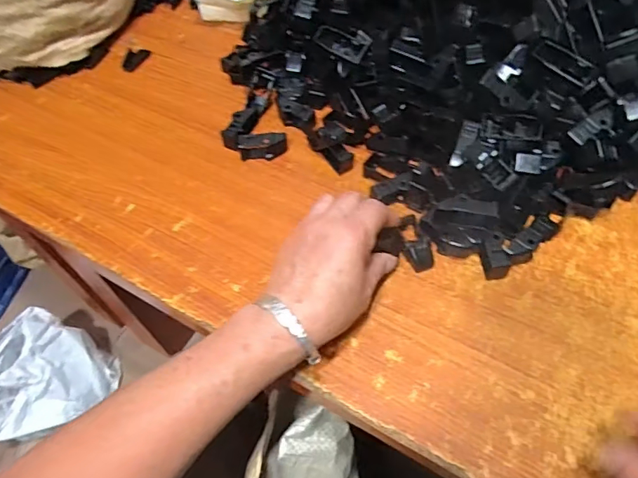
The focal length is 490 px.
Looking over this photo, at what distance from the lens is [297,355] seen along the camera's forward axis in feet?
1.08

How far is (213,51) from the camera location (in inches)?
24.41

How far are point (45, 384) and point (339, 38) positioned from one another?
825 millimetres

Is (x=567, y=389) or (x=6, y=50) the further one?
(x=6, y=50)

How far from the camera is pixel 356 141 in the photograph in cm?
50.9

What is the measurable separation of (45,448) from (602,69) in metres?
0.49

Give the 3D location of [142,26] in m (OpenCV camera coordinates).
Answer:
(-0.237, -0.285, 0.656)

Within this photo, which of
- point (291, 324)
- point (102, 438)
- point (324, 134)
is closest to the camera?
point (102, 438)

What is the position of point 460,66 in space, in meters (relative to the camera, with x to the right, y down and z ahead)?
(0.131, -0.160, 0.454)

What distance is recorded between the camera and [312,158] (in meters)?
0.51

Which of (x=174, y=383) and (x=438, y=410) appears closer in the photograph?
(x=174, y=383)

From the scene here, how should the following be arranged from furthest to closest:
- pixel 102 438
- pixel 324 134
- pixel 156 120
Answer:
pixel 156 120
pixel 324 134
pixel 102 438

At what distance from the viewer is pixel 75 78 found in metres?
0.61

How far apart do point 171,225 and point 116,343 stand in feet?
2.27

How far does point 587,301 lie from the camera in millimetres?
397

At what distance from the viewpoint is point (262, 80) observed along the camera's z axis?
53.9 cm

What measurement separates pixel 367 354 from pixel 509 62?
0.970 ft

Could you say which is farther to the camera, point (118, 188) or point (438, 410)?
point (118, 188)

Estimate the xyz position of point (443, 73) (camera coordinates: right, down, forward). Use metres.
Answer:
(0.115, -0.154, 0.456)

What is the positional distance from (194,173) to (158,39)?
24.6 cm

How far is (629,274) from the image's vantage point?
410mm

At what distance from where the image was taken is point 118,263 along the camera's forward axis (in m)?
0.45

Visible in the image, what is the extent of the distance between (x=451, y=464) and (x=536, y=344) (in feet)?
0.38
